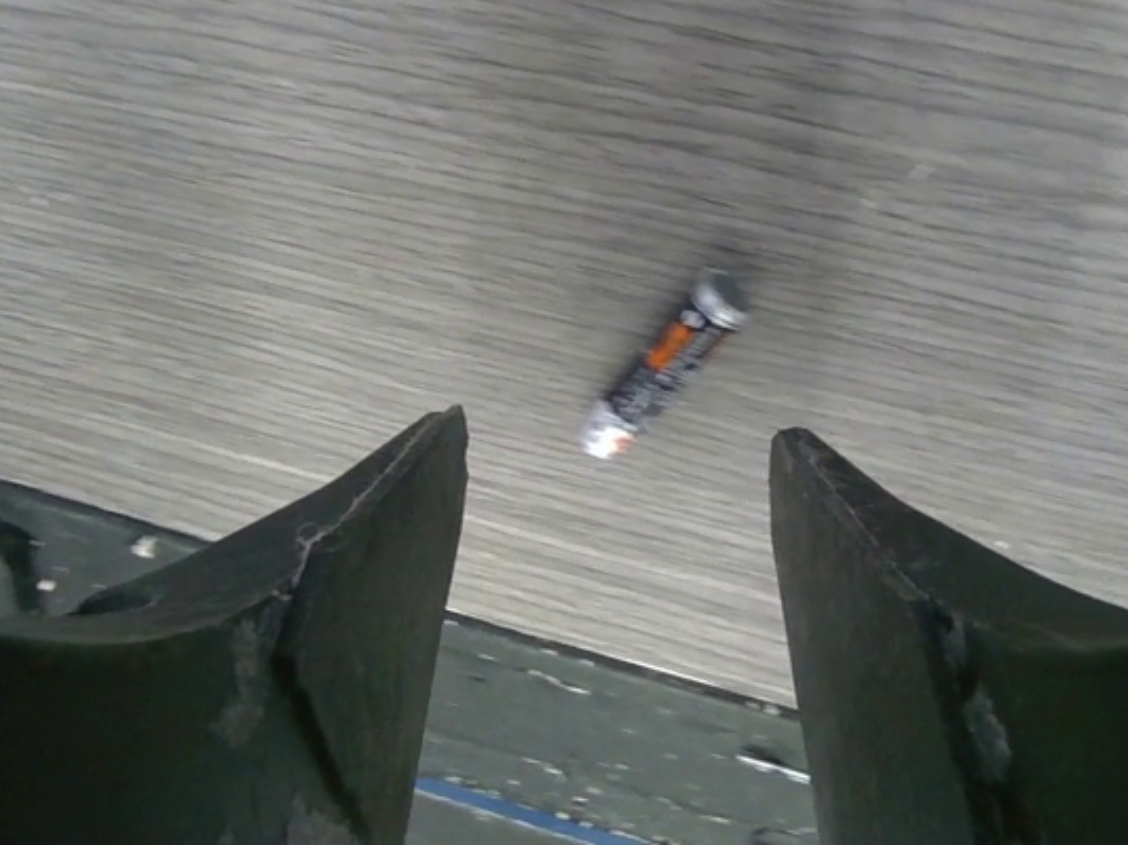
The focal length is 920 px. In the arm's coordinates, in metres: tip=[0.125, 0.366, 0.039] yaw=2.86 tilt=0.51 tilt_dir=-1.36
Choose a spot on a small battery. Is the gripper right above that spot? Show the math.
Small battery: pixel (710, 311)
Where the gripper would land: (648, 379)
Error right in the image ≈ 0.011 m
Error up in the image ≈ 0.015 m
Image right, in the arm's axes = (cos(yaw), sin(yaw)) = (cos(2.86), sin(2.86)) = (-0.961, 0.278)
Image up, in the arm's axes = (-sin(yaw), cos(yaw)) = (-0.278, -0.961)
Move = error right × image right + error up × image up = 0.011 × (-0.961, 0.278) + 0.015 × (-0.278, -0.961) = (-0.015, -0.011) m
New position = tip + move = (0.125, 0.366) + (-0.015, -0.011) = (0.110, 0.355) m
Distance to move = √((-0.015)² + (-0.011)²) = 0.019 m
Lined up (within 0.02 m)? 0.019 < 0.02, so yes
